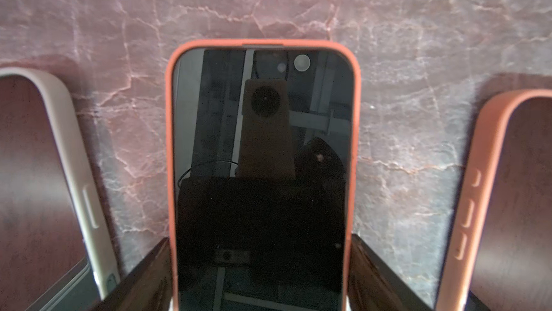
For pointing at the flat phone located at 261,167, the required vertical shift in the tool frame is up.
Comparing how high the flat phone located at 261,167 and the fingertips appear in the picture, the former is higher.
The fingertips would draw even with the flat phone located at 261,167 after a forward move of 0.6 cm.
